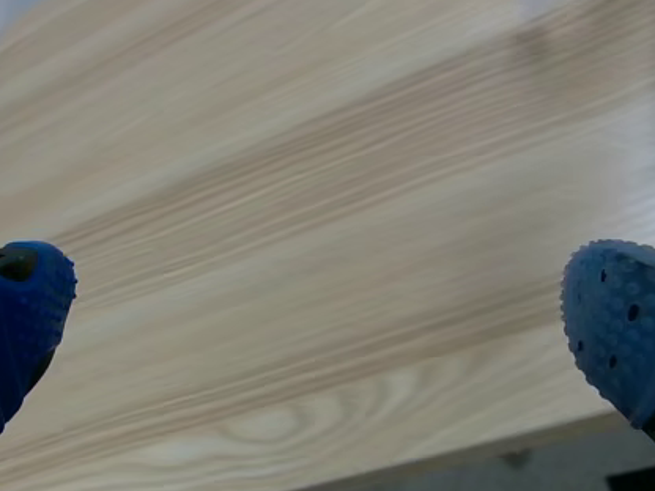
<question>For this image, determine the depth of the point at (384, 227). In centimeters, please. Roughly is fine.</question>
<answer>29</answer>
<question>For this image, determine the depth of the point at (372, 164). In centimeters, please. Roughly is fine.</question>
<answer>32</answer>
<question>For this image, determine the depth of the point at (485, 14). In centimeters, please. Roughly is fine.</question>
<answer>34</answer>
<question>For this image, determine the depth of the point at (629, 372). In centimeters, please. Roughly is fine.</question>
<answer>10</answer>
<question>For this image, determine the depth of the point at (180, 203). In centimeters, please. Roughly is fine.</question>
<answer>37</answer>
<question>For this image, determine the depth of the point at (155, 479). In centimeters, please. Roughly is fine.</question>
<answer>27</answer>
